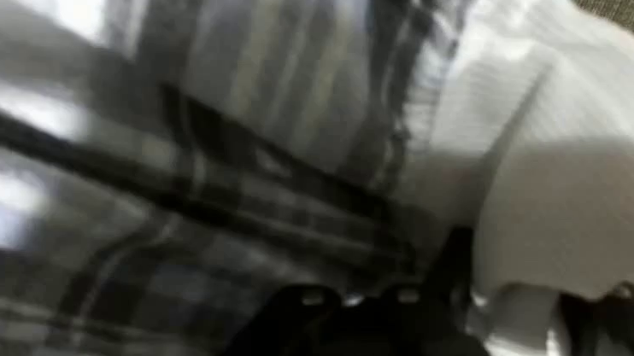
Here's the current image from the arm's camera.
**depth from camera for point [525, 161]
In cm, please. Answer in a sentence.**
It's about 13.1 cm away.

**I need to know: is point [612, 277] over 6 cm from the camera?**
yep

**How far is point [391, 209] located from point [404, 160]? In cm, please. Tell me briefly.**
Roughly 1.6 cm in a straight line.

